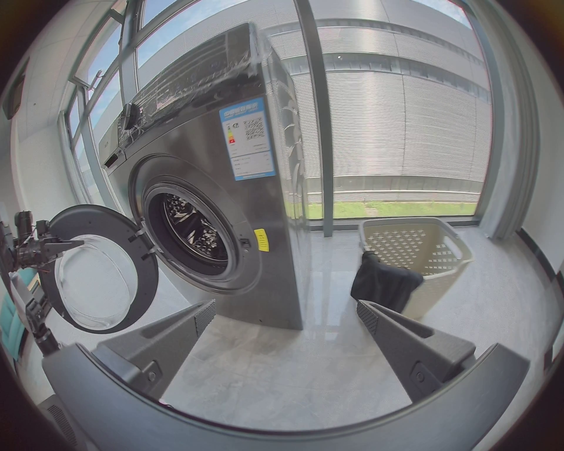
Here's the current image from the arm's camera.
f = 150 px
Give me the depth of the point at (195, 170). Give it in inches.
9.6 in
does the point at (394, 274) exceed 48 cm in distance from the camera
No
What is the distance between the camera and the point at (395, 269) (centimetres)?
30.7 cm
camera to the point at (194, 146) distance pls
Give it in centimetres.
21.3 cm
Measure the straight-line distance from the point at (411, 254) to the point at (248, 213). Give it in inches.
27.7 in
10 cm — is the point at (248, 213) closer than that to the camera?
No
